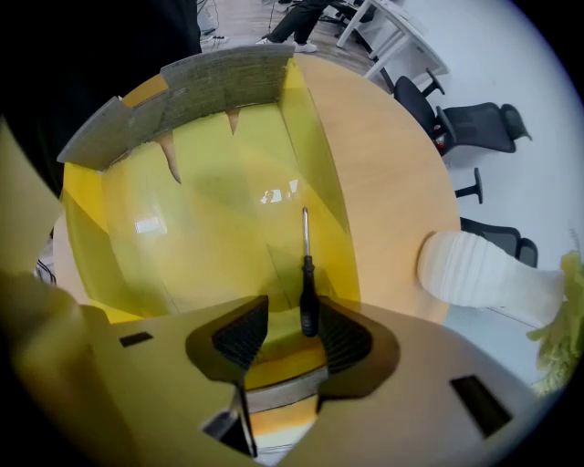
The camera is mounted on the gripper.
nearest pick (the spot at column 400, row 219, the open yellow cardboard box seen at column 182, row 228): The open yellow cardboard box seen at column 182, row 228.
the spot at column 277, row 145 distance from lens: 4 in.
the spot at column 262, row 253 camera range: 4 in.
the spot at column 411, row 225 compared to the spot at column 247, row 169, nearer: The spot at column 247, row 169.
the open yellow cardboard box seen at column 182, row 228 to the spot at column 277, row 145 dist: 4 in.
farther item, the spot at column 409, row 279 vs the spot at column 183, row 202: The spot at column 409, row 279.
